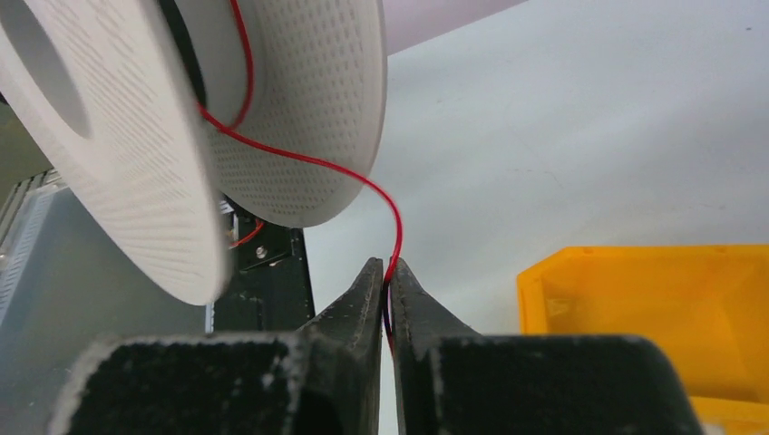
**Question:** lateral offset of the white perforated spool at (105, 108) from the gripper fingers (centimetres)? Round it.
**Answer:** left: 8 centimetres

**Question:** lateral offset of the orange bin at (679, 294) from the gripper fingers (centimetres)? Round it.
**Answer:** right: 25 centimetres

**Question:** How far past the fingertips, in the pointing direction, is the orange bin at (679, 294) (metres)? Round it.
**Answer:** 0.08 metres

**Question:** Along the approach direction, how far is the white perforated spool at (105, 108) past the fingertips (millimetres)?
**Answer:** 9 millimetres

